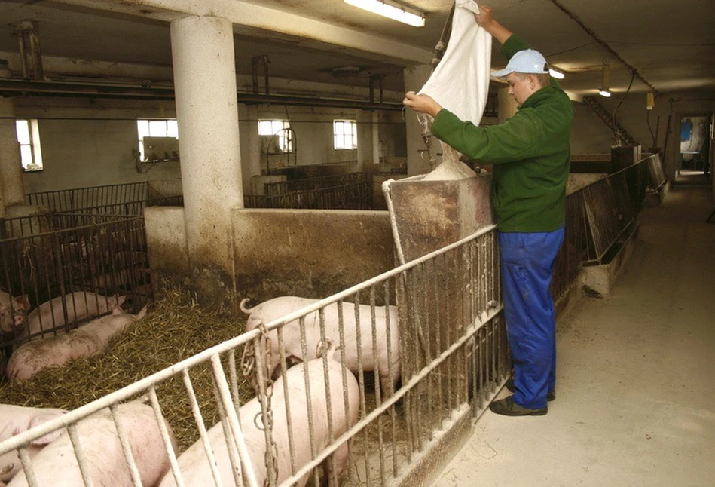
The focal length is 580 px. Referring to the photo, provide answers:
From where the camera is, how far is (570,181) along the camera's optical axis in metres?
8.85

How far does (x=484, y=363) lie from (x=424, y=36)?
5.86 metres

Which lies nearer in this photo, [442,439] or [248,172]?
[442,439]

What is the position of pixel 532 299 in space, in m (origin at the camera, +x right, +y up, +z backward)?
(1.03, -0.33, -3.45)

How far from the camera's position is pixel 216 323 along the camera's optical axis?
4969 mm

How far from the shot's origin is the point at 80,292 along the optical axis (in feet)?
18.5

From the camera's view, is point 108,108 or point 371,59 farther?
point 108,108

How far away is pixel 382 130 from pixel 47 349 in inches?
798

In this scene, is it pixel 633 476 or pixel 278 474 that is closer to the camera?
pixel 278 474

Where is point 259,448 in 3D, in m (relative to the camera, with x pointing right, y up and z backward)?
(-0.39, -0.81, -2.31)

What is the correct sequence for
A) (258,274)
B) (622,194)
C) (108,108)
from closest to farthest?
(258,274)
(622,194)
(108,108)

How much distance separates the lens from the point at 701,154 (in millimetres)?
25828

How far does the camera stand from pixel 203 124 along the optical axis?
5.18 m

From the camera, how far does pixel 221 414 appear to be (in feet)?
5.85

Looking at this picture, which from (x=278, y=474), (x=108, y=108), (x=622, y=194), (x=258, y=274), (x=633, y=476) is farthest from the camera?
(x=108, y=108)

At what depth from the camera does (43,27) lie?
25.0 feet

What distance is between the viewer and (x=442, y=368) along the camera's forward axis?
3.46 meters

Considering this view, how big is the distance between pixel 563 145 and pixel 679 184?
18.2m

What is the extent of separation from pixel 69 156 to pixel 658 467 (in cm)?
1233

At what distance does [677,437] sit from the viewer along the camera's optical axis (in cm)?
326

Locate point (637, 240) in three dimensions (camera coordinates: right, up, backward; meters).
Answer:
(4.24, 0.04, -8.86)

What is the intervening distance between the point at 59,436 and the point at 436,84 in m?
2.64

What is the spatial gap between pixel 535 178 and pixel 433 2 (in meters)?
3.81
